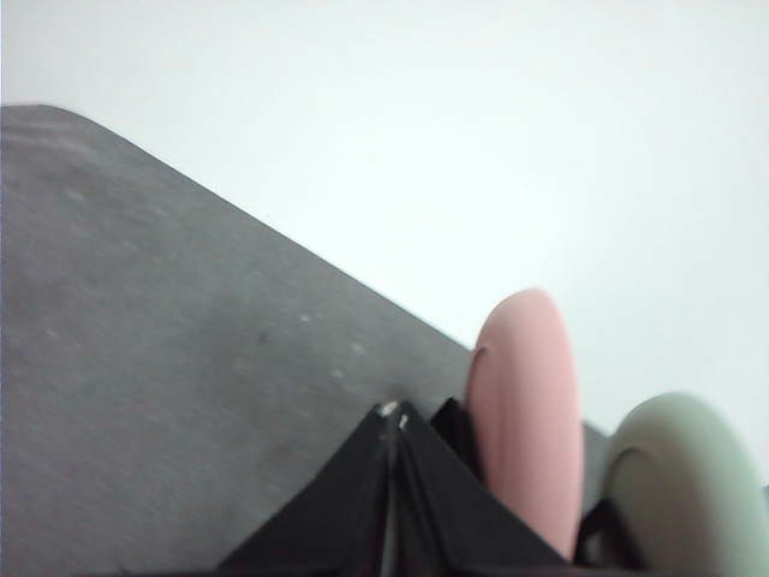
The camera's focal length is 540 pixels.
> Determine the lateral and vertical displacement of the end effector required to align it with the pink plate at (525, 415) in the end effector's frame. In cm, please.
right: 6.8 centimetres, then down: 9.1 centimetres
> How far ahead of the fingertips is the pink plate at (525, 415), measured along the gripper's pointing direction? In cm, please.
approx. 14.0 centimetres
